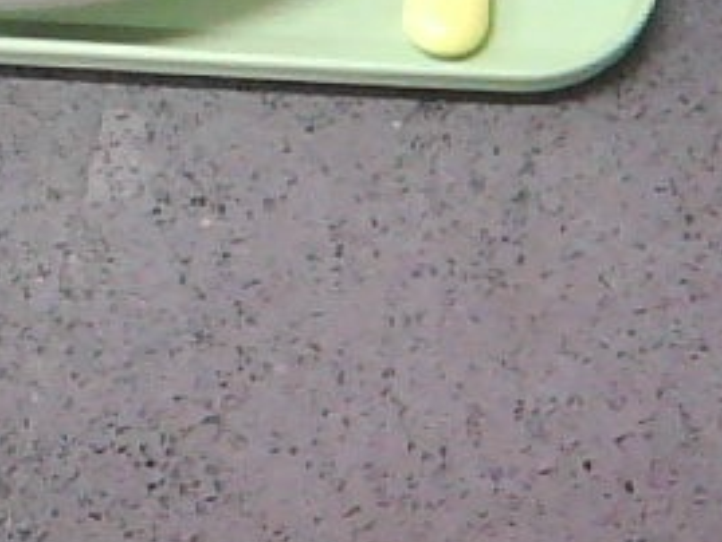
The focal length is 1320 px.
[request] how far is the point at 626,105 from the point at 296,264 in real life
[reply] approx. 0.094 meters
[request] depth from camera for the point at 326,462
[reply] approx. 0.294 meters
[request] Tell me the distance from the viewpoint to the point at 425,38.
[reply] approx. 0.340 meters
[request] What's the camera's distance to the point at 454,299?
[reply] approx. 0.312 meters
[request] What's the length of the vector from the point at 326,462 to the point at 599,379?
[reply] approx. 0.065 meters
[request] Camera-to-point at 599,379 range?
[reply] approx. 0.299 meters
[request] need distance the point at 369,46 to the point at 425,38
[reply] approx. 0.016 meters
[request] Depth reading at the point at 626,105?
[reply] approx. 0.335 meters
